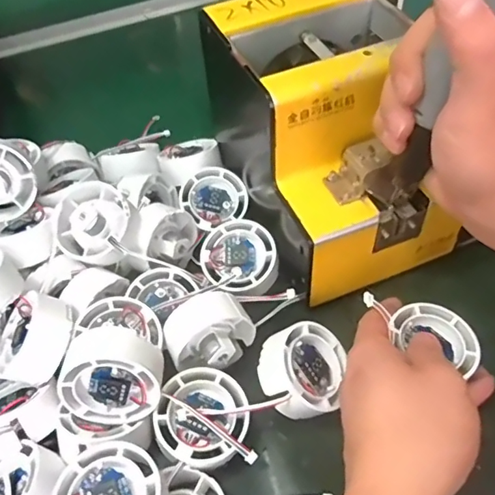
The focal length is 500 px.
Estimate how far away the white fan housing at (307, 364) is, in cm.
30.5
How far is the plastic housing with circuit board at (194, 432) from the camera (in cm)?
29.0
